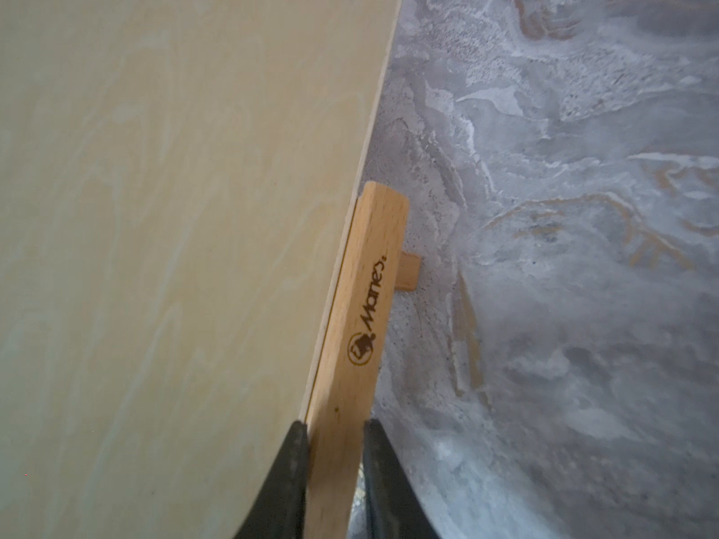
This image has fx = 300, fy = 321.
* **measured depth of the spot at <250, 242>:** 93 mm
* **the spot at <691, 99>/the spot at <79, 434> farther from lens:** the spot at <691, 99>
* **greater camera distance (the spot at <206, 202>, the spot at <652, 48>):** the spot at <652, 48>
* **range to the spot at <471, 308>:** 142 mm
